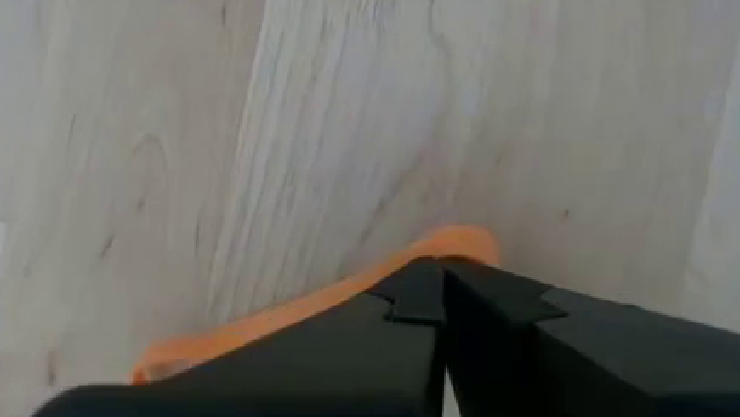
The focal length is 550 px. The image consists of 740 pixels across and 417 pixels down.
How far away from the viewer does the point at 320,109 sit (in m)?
0.108

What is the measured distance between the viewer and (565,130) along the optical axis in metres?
0.103

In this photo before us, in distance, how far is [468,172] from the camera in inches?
4.15

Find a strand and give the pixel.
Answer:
(261,325)

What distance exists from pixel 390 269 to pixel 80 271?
0.213 feet

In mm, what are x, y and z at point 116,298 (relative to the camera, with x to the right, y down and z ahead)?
(-52, 19, 116)

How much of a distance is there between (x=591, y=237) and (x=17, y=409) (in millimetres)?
123

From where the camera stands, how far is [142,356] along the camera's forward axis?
0.115m

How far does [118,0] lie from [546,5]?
8.6cm

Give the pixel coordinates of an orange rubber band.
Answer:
(455, 240)

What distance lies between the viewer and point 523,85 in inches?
4.06

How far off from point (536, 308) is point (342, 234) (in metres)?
0.051

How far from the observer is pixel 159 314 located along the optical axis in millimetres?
115

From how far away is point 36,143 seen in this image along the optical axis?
116mm

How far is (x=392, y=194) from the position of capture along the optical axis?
0.108 m

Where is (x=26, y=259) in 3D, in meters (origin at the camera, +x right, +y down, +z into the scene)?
(-0.072, 0.011, 0.118)
